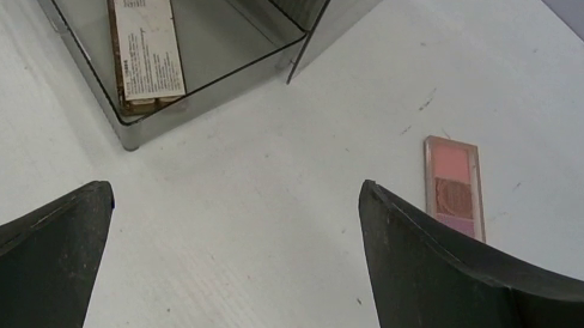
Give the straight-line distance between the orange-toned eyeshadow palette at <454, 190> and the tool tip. ~29.2 centimeters
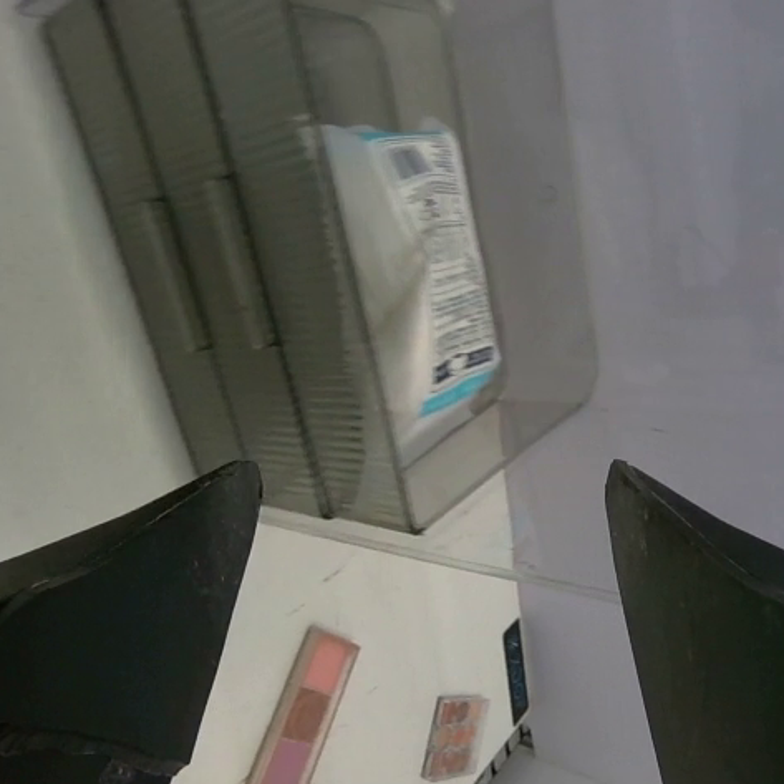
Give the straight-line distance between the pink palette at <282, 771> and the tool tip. ~35.0 centimeters
